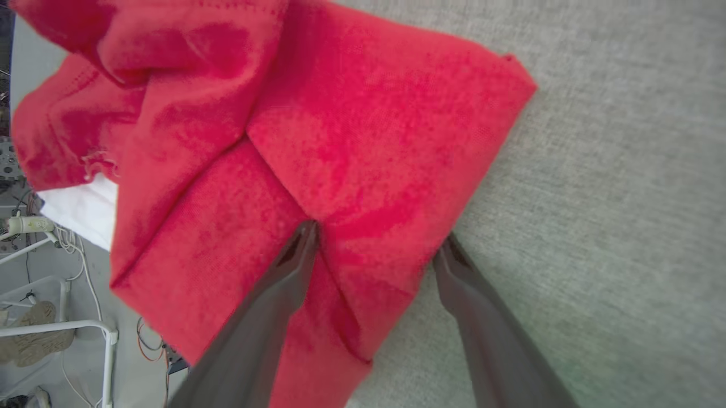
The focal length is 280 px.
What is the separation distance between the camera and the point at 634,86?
69 millimetres

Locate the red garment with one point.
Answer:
(368, 130)

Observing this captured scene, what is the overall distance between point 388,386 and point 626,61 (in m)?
0.13

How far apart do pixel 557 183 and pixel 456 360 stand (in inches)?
2.66

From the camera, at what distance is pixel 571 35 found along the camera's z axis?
0.07 m

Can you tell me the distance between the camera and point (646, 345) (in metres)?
0.07

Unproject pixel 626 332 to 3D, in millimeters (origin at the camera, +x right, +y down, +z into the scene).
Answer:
(74, 36, 74)

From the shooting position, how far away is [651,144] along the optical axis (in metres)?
0.07

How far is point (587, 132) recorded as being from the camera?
0.244 feet

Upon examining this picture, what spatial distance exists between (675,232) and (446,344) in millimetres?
73

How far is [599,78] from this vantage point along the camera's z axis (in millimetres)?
72

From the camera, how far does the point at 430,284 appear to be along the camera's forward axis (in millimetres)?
98

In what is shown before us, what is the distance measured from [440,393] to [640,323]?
2.64 inches

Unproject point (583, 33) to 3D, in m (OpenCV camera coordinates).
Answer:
(0.060, -0.046, 0.073)

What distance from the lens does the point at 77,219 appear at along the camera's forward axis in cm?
14.2
